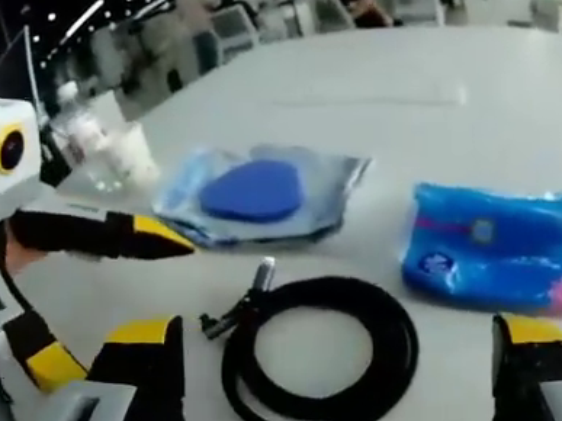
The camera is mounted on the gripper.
In this image, the depth of the bag at pixel [254, 192] is roughly 11 in.
Of the spot at pixel [137, 246] and the spot at pixel [506, 343], the camera is farther from the spot at pixel [137, 246].
Along the camera's viewing axis, the packet at pixel [507, 243] is 6 in out.
